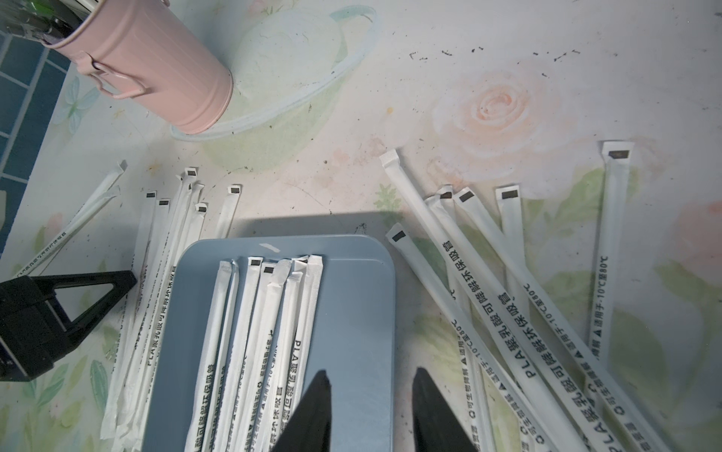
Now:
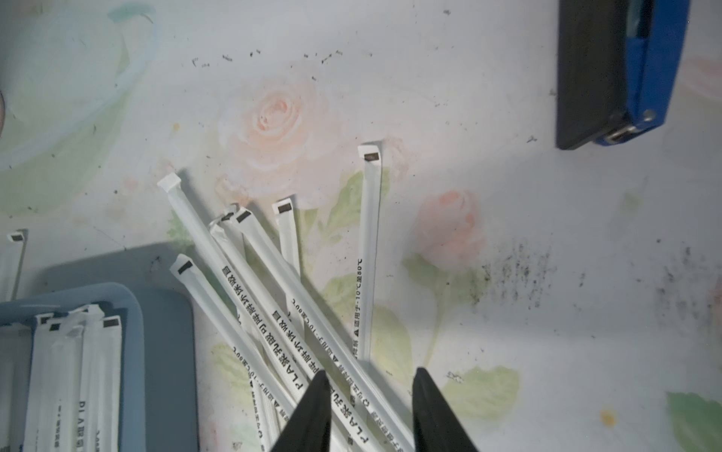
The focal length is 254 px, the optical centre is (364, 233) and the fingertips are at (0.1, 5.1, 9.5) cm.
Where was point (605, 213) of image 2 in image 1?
out of view
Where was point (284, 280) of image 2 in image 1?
[515, 264]
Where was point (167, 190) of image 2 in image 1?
[384, 164]
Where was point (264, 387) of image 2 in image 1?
[488, 367]
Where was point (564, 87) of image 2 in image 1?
out of view
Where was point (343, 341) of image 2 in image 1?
[581, 339]
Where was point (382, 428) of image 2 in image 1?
[641, 444]
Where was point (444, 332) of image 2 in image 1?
[714, 354]
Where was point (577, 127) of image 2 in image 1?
out of view
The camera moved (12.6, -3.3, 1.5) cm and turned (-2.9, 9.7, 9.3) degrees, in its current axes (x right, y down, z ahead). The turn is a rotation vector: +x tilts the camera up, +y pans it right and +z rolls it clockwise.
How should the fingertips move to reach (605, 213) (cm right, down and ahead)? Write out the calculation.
Same point in image 1: out of view, so can't triangulate
Estimated depth: about 15.5 cm
Right of the camera = (x - centre x) * depth / focal length = (605 - 364) * 15.5 / 254 = 14.7 cm
Down from the camera = (y - centre y) * depth / focal length = (213 - 233) * 15.5 / 254 = -1.2 cm
From the fingertips = (right, down, depth) - fingertips = (14.7, -1.2, 15.5) - (0.1, 5.1, 9.5) = (14.6, -6.3, 6.0) cm
Is that point where the fingertips would close? no
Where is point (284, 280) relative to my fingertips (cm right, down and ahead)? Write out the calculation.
Same point in image 1: (515, 264)
Lens distortion: small
With the camera's turn undone = (515, 264) rotated by (2.9, -9.7, -9.3) degrees = (463, 230)
Parallax in x = 463 - 284 = 179 px
Pixels from centre = 463 - 364 = 99 px
Depth = (focal length * move right - pixels from centre * move ahead) / parallax = (254 * 12.6 - 99 * 1.5) / 179 = (3200.4 - 148.5) / 179 = 3051.9 / 179 = 17.0 cm
Right of the camera: about -5.3 cm
Down from the camera: about 2.9 cm
From the fingertips = (right, down, depth) - fingertips = (-5.3, 2.9, 17.0) - (0.1, 5.1, 9.5) = (-5.4, -2.2, 7.5) cm
Is that point where the fingertips would close? no
